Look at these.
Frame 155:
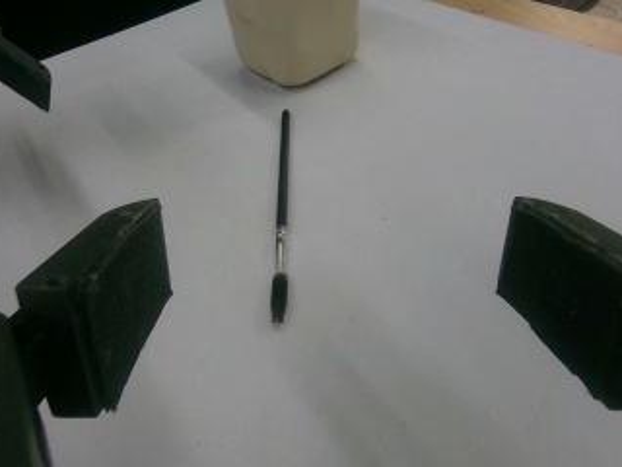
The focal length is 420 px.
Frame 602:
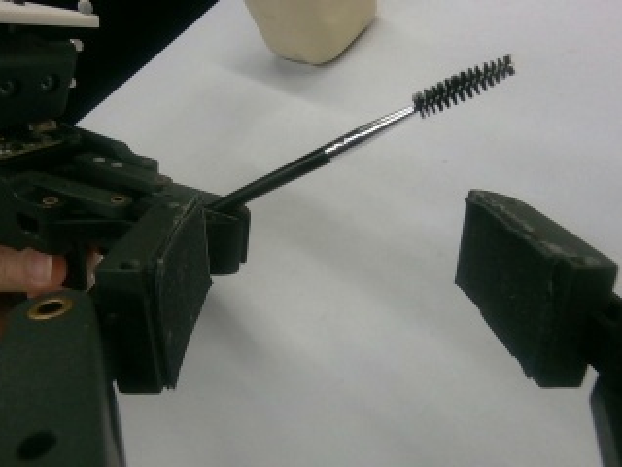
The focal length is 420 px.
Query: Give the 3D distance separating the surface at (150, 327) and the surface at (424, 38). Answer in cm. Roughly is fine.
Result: 32 centimeters
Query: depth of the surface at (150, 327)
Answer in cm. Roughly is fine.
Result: 7 centimeters
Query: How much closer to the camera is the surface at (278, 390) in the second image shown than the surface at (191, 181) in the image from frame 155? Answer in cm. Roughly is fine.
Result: 6 centimeters
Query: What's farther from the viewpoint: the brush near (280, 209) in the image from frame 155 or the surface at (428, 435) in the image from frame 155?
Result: the brush near (280, 209) in the image from frame 155
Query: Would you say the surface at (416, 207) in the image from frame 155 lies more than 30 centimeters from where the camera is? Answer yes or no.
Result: no
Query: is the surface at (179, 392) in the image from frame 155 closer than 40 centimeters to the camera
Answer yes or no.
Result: yes
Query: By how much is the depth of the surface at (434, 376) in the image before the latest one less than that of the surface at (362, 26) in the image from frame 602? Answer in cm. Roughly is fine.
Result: 17 centimeters
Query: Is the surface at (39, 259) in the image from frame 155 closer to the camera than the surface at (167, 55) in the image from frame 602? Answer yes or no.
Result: yes
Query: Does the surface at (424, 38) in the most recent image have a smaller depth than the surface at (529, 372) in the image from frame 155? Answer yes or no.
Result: no
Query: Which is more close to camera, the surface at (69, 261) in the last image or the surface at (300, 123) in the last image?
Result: the surface at (69, 261) in the last image
